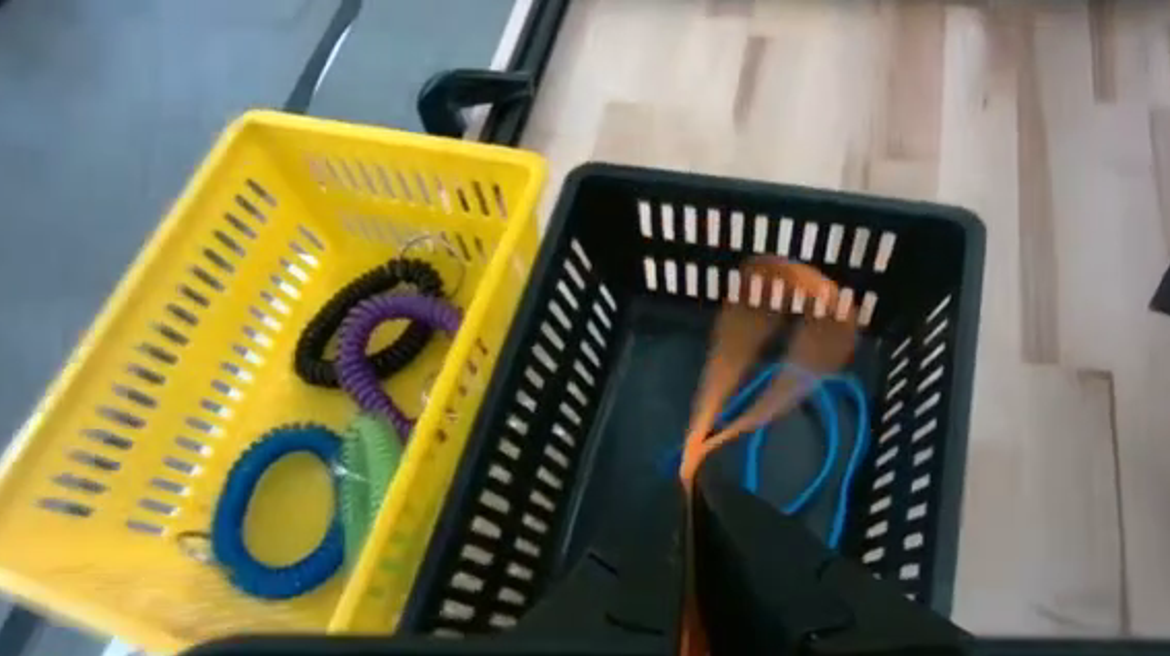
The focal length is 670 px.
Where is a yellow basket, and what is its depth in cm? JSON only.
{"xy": [314, 197], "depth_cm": 23.8}
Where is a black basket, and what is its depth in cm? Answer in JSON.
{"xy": [657, 230], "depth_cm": 20.7}
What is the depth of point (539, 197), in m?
0.194
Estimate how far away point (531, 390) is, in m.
0.188
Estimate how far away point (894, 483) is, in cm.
18.0
